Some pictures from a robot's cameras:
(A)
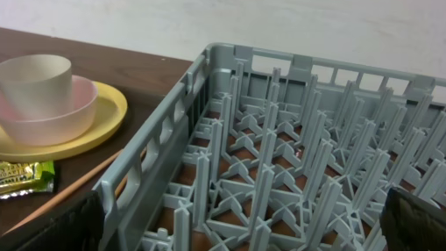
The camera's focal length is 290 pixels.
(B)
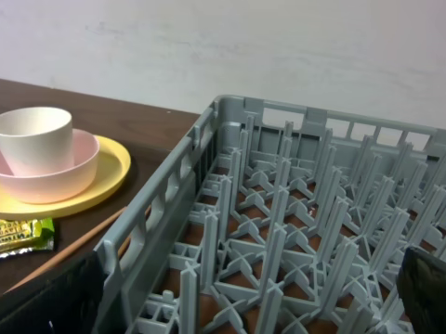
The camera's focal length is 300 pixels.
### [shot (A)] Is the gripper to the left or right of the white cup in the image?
right

